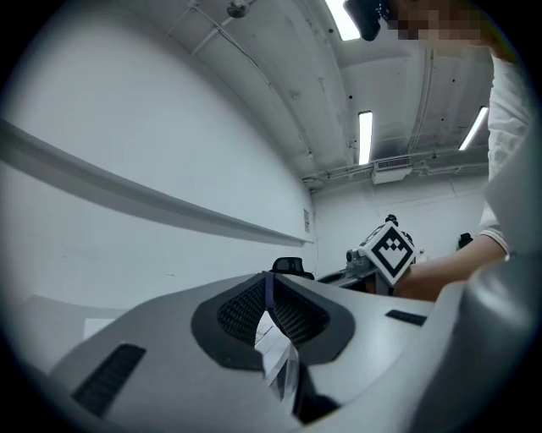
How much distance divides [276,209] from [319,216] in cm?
213.2

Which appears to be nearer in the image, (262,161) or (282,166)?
(262,161)

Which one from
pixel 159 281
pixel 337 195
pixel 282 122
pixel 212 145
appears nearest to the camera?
pixel 159 281

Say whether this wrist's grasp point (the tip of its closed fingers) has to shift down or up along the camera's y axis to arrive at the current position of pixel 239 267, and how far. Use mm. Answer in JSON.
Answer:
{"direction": "down", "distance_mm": 489}

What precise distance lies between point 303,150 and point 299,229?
1.536 metres

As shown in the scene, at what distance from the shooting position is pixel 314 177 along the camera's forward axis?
9.919 ft

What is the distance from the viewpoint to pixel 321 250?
124.76 inches

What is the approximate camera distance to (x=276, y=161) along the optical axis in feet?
6.584

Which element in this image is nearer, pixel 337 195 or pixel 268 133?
pixel 268 133

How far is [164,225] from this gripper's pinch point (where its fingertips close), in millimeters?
940

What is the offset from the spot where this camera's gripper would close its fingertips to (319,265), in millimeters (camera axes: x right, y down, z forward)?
(1276, 1292, 2966)

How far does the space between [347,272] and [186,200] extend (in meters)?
0.894

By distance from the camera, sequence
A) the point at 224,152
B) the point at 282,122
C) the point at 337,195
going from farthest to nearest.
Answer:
the point at 337,195 → the point at 282,122 → the point at 224,152

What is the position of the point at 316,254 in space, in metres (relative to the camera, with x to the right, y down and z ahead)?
(1.204, 1.043, 3.162)

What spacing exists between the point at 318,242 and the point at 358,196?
1.648 meters

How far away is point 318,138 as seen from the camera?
2.154 meters

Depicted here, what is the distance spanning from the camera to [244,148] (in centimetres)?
133.4

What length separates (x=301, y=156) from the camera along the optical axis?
244.6 centimetres

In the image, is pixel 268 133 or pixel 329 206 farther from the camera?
pixel 329 206

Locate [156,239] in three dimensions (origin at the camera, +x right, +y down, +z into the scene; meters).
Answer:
(-0.732, 0.164, 0.657)

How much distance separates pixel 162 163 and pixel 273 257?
1.663 meters

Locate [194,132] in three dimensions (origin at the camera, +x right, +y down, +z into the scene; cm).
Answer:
(-59.3, -64.5, 81.7)

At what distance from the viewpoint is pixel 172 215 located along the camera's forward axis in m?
0.773

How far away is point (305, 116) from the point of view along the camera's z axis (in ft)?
5.780

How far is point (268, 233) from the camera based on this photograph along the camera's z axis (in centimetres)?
174.8

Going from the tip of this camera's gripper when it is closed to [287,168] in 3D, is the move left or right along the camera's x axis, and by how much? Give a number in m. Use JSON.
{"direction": "right", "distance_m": 0.323}

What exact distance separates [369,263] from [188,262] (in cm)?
103.9
